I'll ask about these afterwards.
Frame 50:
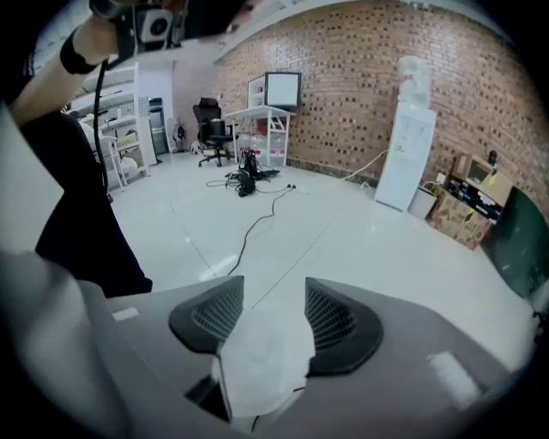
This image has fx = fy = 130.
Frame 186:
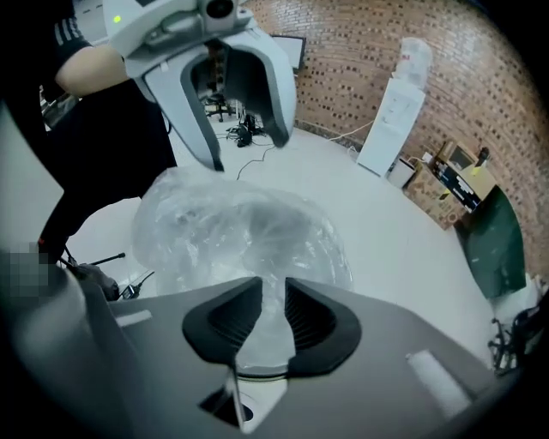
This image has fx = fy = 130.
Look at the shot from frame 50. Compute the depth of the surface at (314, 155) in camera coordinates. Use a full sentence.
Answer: The image puts the surface at (314, 155) at a depth of 157.8 cm.
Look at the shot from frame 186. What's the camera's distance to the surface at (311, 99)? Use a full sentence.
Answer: The distance between the lens and the surface at (311, 99) is 133.4 cm.
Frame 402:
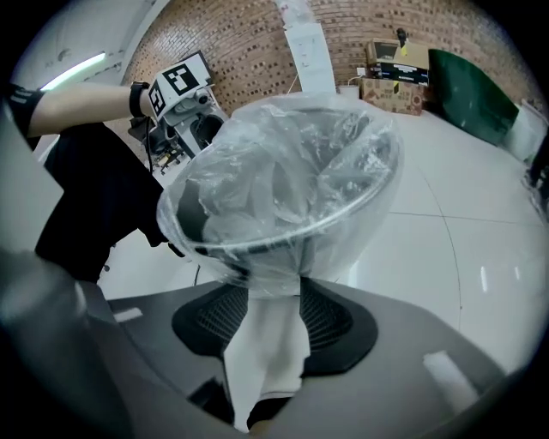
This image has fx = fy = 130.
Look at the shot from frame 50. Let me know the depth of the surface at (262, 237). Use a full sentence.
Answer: Measured from the camera, the surface at (262, 237) is 58.9 cm away.
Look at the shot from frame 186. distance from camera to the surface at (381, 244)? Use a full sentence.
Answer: The surface at (381, 244) sits 53.9 cm from the camera.
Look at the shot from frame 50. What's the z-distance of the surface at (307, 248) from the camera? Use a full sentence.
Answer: Measured from the camera, the surface at (307, 248) is 54.1 cm away.
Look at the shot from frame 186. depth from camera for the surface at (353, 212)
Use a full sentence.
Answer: The distance between the camera and the surface at (353, 212) comes out to 66.0 cm.
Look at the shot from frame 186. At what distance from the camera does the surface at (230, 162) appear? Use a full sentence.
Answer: The surface at (230, 162) is at a depth of 86.9 cm.
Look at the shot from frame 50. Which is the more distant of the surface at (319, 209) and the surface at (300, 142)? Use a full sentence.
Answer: Checking the surface at (319, 209) against the surface at (300, 142), the farther from the camera turns out to be the surface at (300, 142).
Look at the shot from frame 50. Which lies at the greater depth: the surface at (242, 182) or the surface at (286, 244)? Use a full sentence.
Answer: Of the surface at (242, 182) and the surface at (286, 244), the one sitting further away is the surface at (242, 182).
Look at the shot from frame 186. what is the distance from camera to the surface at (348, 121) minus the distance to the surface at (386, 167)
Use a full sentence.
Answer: From the viewpoint, the surface at (348, 121) is farther than the surface at (386, 167) by approximately 31.4 cm.
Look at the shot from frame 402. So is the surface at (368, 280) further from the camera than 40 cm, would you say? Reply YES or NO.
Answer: NO
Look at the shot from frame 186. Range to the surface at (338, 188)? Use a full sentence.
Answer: The distance from the camera to the surface at (338, 188) is 78.9 cm.
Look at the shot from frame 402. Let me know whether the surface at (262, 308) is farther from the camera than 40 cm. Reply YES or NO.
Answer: NO
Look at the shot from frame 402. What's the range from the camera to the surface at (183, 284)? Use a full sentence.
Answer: The distance between the lens and the surface at (183, 284) is 37.7 cm.
